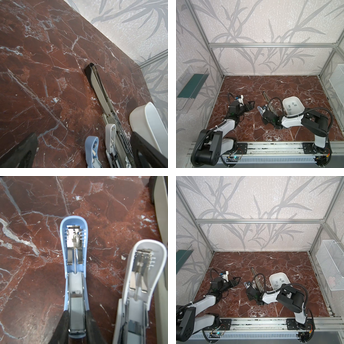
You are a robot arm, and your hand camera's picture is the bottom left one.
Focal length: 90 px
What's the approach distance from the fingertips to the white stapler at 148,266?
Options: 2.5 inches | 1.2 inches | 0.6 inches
0.6 inches
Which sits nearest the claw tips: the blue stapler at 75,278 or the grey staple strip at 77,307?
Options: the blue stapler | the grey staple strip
the grey staple strip
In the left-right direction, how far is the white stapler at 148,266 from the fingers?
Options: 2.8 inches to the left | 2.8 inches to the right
2.8 inches to the right
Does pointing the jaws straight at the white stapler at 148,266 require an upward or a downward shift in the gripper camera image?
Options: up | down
up
